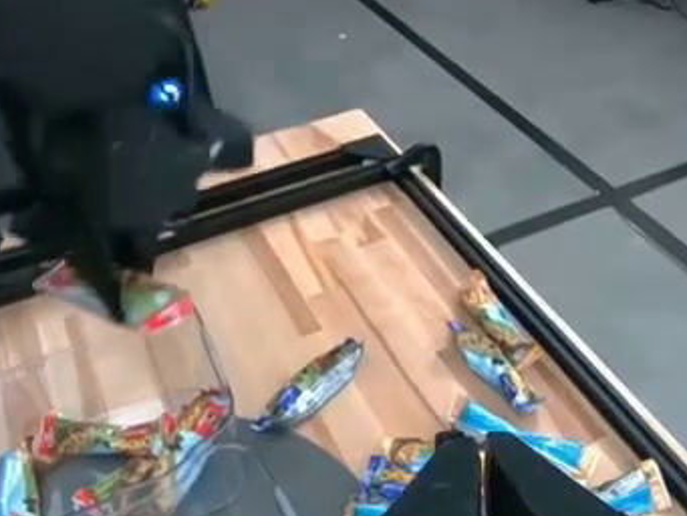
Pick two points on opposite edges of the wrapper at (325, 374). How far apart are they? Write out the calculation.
True size ≈ 12.5 cm
Endpoints: (265, 430), (362, 342)
Apparent size = √((362 - 265)² + (430 - 342)²) = 131 px
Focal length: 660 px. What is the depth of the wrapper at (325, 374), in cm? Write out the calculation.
Depth = focal length × true size / apparent size = 660 × 12.5 / 131 = 63.0 cm
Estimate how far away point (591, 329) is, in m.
1.837
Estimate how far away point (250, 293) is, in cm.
72.5
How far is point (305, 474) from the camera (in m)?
0.572
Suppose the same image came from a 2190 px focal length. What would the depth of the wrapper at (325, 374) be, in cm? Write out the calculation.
Depth = focal length × true size / apparent size = 2190 × 12.5 / 131 = 209.0 cm
